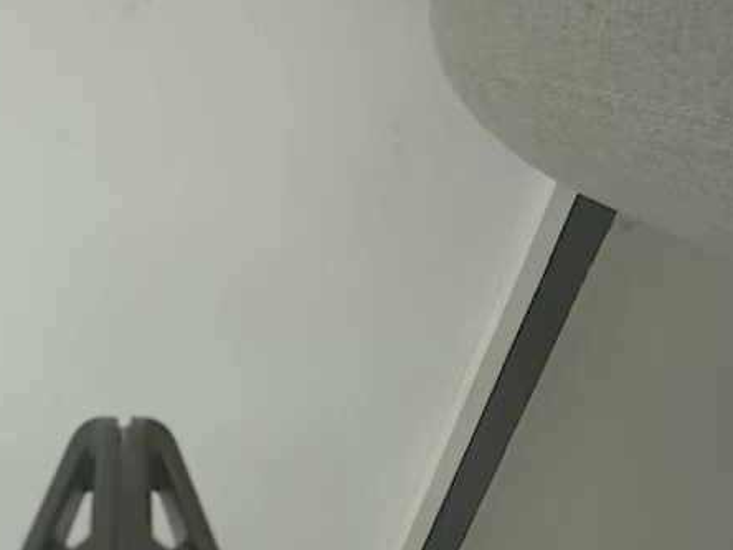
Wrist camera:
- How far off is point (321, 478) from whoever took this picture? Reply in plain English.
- 76.9cm.
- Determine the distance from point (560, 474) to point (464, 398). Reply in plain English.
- ~10.7cm
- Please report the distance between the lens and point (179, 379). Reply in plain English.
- It's roughly 68.7cm from the lens.
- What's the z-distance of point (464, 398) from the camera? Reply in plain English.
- That's 79.6cm.
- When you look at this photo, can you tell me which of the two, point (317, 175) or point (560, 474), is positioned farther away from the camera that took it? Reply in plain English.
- The more distant is point (560, 474).
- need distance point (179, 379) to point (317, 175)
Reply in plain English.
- About 20.6cm apart.
